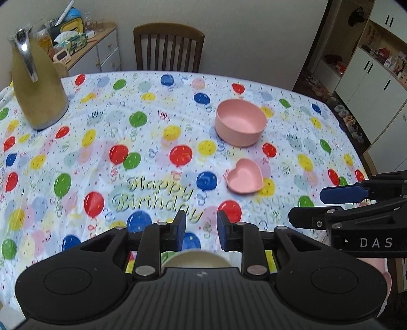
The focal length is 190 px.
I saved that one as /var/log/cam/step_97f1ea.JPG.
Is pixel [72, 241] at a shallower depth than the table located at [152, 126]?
yes
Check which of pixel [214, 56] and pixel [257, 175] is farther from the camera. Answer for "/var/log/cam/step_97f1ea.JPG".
That's pixel [214, 56].
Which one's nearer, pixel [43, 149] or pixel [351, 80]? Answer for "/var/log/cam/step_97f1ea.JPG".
It looks like pixel [43, 149] is nearer.
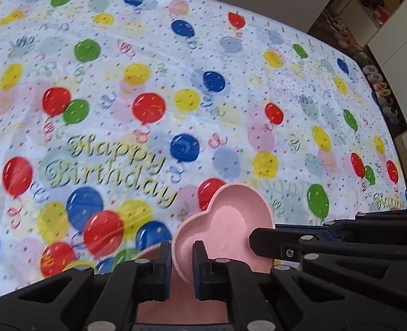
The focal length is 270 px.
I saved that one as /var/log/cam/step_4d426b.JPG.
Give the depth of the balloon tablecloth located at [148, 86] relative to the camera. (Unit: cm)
Around 36.7 cm.
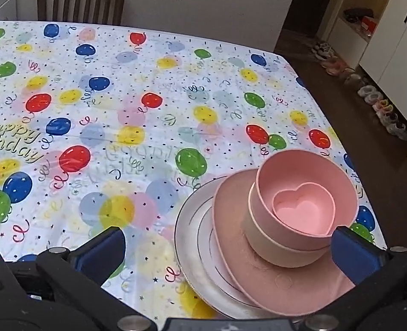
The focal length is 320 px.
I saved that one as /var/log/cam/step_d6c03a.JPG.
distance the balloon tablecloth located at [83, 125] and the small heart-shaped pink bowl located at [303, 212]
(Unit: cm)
roughly 33.7 cm
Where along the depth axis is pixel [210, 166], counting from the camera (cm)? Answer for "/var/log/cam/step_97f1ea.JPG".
About 36.4 cm.
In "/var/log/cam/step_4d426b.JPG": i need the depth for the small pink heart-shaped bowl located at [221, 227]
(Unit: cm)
19.2 cm, roughly.
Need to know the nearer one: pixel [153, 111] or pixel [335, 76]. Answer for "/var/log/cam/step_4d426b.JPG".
Pixel [153, 111] is nearer the lens.
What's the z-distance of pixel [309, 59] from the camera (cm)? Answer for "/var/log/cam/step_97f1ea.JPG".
Pixel [309, 59] sits about 237.2 cm away.
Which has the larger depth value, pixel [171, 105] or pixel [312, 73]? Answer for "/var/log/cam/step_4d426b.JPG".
Pixel [312, 73] is more distant.
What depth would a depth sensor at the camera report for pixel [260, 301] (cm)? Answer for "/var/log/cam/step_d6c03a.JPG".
Looks like 29.3 cm.
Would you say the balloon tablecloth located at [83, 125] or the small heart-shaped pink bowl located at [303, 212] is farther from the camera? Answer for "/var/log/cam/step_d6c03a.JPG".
It would be the balloon tablecloth.
